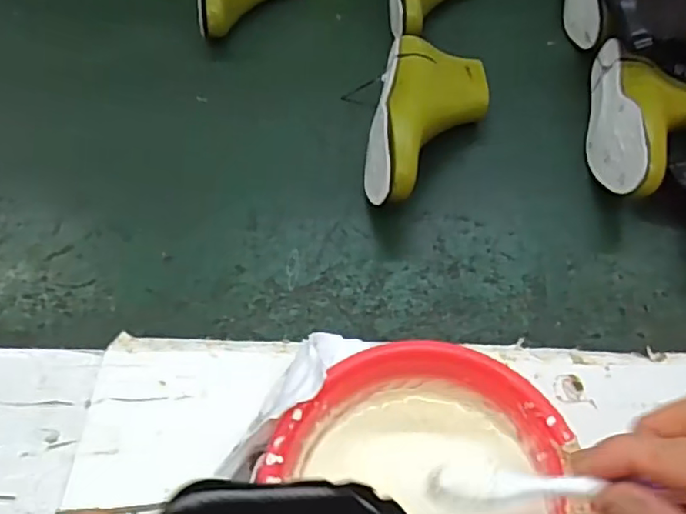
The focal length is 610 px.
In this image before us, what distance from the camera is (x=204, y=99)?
0.730 metres

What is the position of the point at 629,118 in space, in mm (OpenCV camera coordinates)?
(286, -139, 591)

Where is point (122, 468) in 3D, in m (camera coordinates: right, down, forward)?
(-0.153, 0.148, 0.433)

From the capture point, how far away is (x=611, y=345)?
51.6 centimetres

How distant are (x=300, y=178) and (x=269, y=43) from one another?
25.4 centimetres

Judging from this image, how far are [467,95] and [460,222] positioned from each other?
0.145 metres

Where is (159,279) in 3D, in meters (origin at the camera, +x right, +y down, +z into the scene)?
(-0.169, 0.021, 0.574)

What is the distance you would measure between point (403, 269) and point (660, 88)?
0.358 meters

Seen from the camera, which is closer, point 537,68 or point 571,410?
point 571,410

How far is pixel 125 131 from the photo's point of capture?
2.260ft

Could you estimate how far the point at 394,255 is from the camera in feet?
1.911

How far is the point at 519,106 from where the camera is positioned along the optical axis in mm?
710

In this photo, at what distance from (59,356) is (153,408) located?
0.089 metres

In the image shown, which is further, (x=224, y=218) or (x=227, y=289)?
(x=224, y=218)

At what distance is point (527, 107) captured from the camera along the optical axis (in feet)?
2.326

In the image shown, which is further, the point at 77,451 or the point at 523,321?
the point at 523,321

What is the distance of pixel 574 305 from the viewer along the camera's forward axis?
543 mm

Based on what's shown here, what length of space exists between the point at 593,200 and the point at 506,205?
9.5 cm

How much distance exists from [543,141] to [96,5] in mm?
620

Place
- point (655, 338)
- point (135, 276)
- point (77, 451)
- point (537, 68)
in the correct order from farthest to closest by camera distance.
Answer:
point (537, 68), point (135, 276), point (655, 338), point (77, 451)

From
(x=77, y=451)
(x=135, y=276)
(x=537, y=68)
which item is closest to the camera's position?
(x=77, y=451)

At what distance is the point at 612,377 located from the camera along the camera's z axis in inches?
18.28

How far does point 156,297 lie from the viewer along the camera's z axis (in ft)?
1.839
